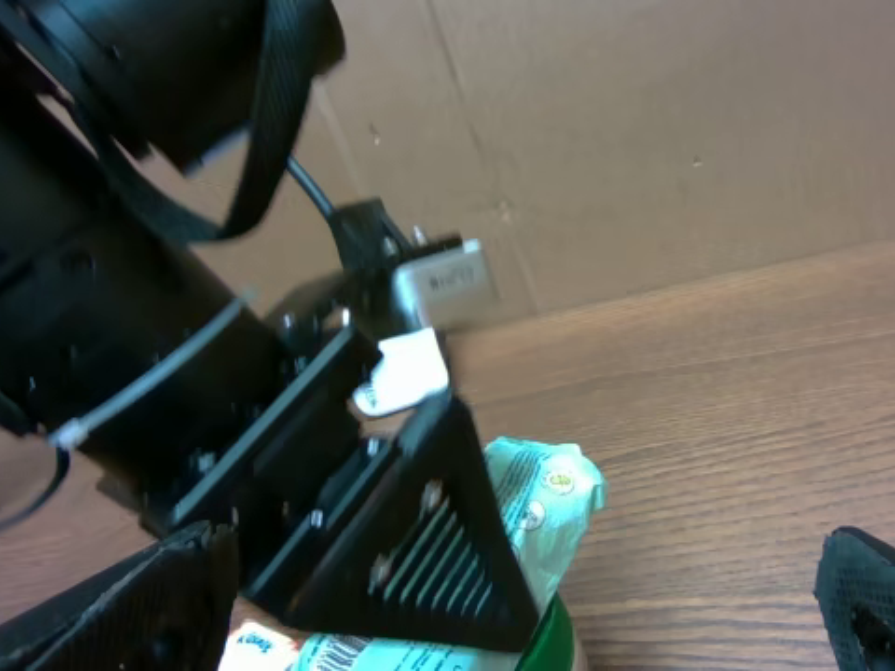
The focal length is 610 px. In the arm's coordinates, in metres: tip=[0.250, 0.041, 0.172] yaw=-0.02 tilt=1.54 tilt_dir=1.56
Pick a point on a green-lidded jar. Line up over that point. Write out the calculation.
Green-lidded jar: pixel (556, 642)
Spot straight below the gripper: below the picture
Error right in the picture ≈ -0.026 m
Error up in the picture ≈ 0.069 m
Picture right, in the arm's axes = (cos(yaw), sin(yaw)) = (cos(-0.02), sin(-0.02)) = (1.000, -0.020)
Picture up, in the arm's axes = (-sin(yaw), cos(yaw)) = (0.020, 1.000)
Move = error right × picture right + error up × picture up = -0.026 × (1.000, -0.020) + 0.069 × (0.020, 1.000) = (-0.025, 0.070) m
Target = tip + move = (0.250, 0.041) + (-0.025, 0.070) = (0.225, 0.111) m
Length of the move = √((-0.025)² + 0.070²) = 0.074 m
Lined up before moving (within 0.02 m)? 0.074 ≥ 0.02, so no
